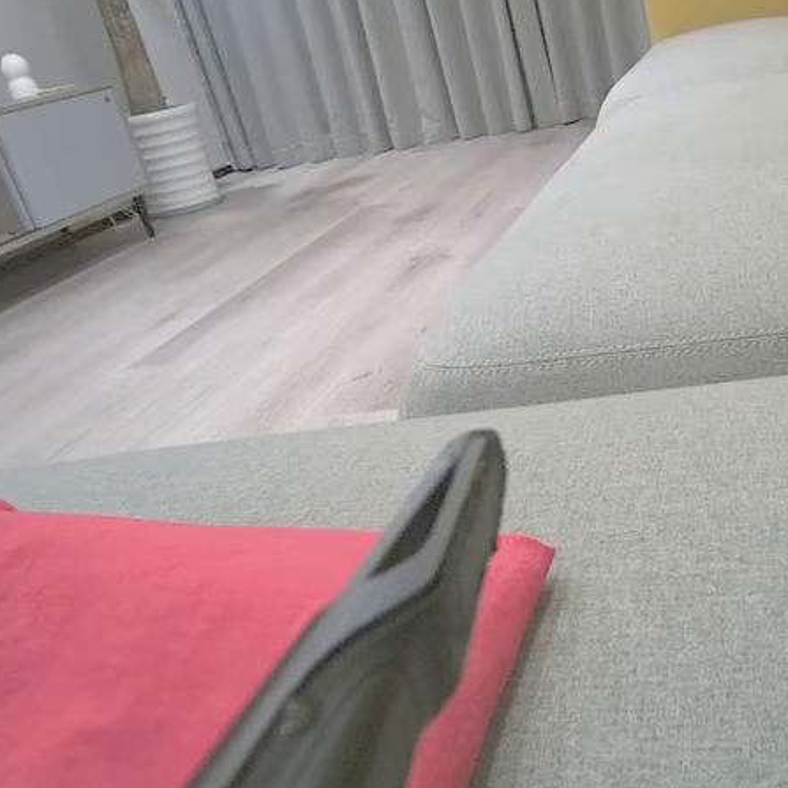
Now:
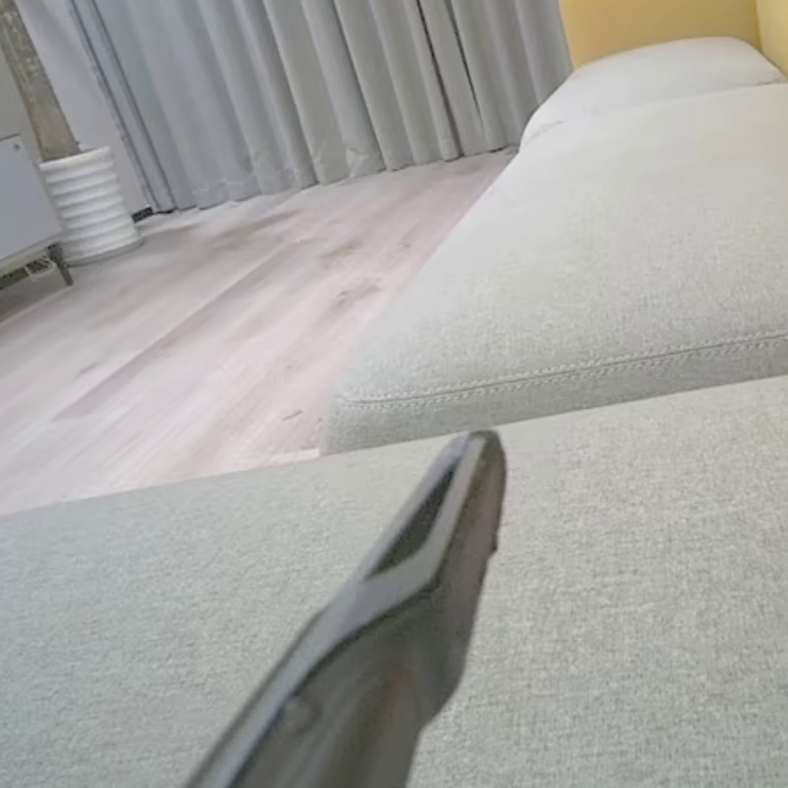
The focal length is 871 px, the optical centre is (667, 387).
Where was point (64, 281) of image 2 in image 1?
[146, 232]
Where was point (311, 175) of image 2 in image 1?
[386, 140]
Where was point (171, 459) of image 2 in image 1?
[244, 412]
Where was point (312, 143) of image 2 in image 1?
[389, 109]
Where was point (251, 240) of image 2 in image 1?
[326, 202]
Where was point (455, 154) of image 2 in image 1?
[529, 125]
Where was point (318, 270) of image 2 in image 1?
[390, 234]
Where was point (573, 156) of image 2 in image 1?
[656, 130]
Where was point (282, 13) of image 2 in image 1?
out of view
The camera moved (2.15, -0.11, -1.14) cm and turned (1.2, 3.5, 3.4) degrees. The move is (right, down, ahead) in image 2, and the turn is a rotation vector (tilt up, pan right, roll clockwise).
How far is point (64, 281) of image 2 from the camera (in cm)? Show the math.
In image 1: (146, 232)
Lens distortion: small
Corrected for the turn = (146, 232) rotated by (-1.2, -3.5, -3.4) degrees = (65, 279)
Parallax in y = 279 - 281 = -2 px, too small to triangulate
Depth ~ 278.0 cm
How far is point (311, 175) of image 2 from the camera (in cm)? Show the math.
In image 1: (386, 140)
Lens distortion: small
Corrected for the turn = (386, 140) rotated by (-1.2, -3.5, -3.4) degrees = (314, 173)
Parallax in x = 314 - 311 = 3 px, too small to triangulate
Depth ~ 369.2 cm
